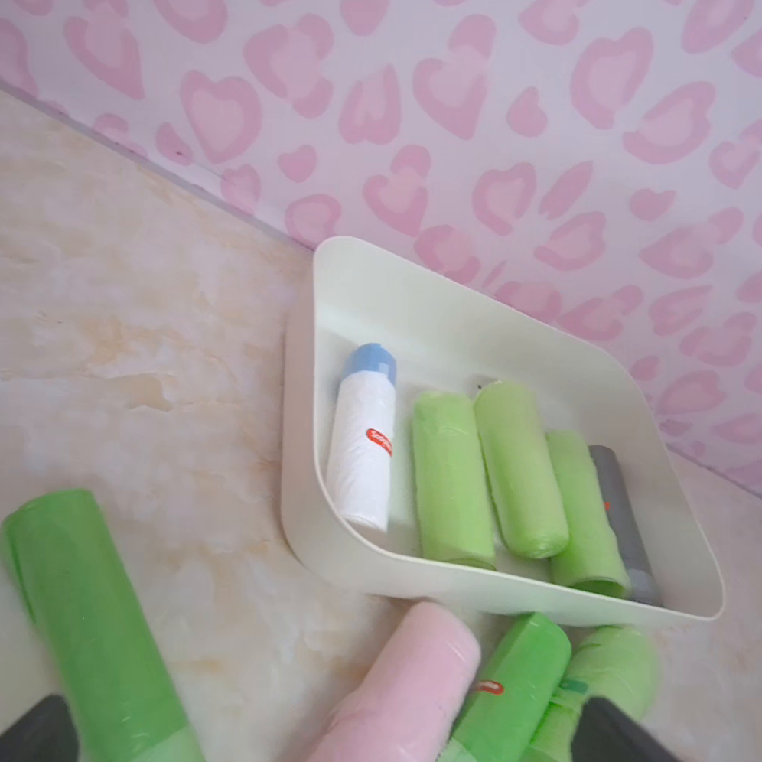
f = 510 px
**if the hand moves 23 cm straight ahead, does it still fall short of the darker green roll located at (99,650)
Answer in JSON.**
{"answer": false}

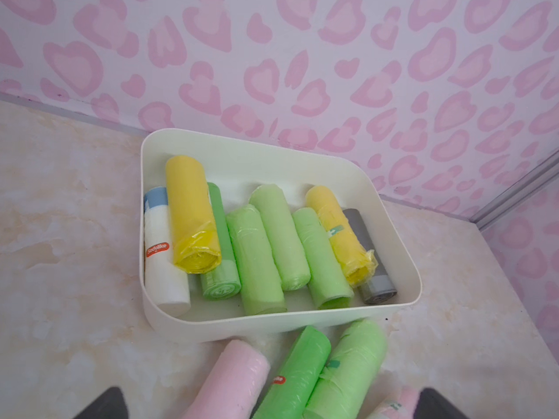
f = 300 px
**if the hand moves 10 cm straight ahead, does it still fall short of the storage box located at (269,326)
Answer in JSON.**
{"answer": true}

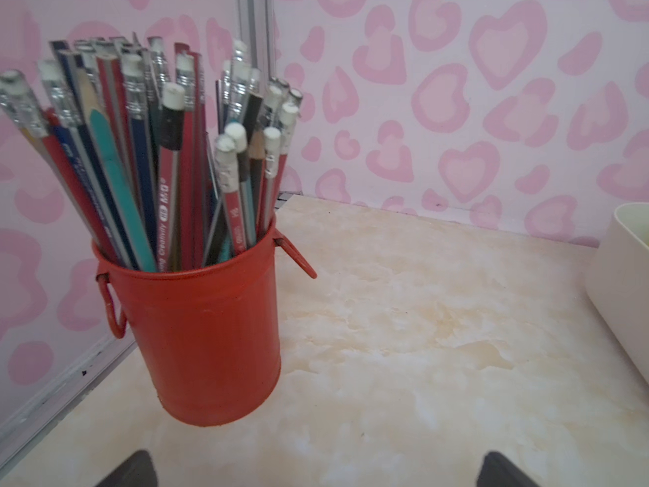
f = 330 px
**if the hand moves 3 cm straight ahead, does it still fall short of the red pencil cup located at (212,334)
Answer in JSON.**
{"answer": true}

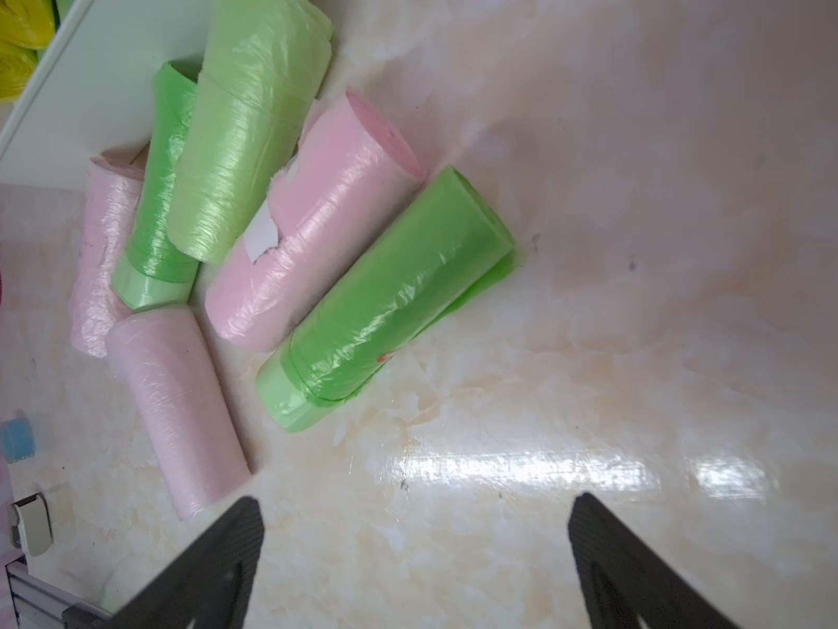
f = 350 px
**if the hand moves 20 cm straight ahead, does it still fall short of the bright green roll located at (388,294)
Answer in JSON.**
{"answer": false}

